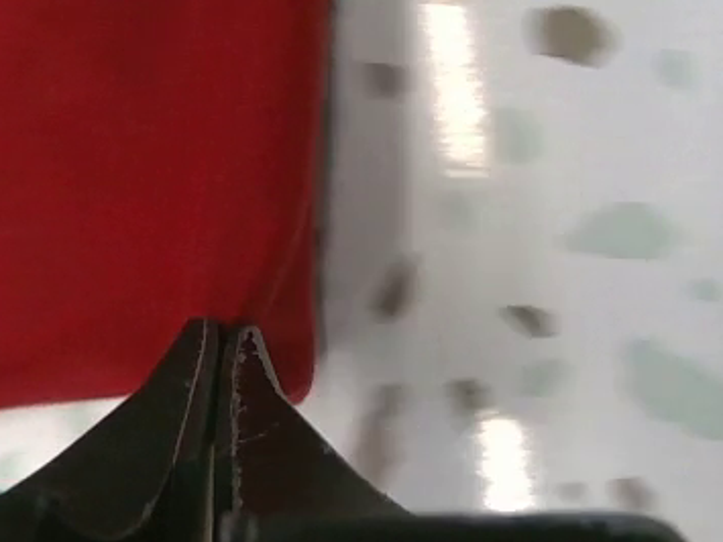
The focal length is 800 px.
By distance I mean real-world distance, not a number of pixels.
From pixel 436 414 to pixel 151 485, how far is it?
0.416 ft

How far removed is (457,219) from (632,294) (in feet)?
0.134

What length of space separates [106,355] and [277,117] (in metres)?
0.087

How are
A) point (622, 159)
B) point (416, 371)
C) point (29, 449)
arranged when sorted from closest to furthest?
point (622, 159)
point (416, 371)
point (29, 449)

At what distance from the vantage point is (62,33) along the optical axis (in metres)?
0.195

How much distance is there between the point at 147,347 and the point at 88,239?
3.3 centimetres

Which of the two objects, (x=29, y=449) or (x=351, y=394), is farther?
(x=29, y=449)

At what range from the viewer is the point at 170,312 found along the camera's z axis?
0.668 ft

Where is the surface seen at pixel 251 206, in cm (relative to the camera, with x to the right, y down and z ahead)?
(-2.4, -1.4, 17.0)

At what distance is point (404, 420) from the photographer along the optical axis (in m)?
0.200

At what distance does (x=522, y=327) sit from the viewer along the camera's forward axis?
188 mm

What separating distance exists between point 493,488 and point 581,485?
0.020 meters

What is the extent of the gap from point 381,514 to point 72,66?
154 millimetres

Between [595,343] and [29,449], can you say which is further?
[29,449]

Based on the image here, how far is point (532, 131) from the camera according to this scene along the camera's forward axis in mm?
180

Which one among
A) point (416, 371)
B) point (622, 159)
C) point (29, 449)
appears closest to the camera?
point (622, 159)

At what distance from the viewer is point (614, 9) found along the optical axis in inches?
6.73

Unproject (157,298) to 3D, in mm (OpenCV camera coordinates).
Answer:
(-53, 7, 204)

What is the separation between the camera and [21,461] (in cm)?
23.8

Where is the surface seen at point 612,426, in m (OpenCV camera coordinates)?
(0.055, 0.034, 0.186)

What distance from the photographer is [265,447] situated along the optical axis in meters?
0.089

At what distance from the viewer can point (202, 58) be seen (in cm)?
18.7

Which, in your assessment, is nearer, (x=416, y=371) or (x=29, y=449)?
(x=416, y=371)
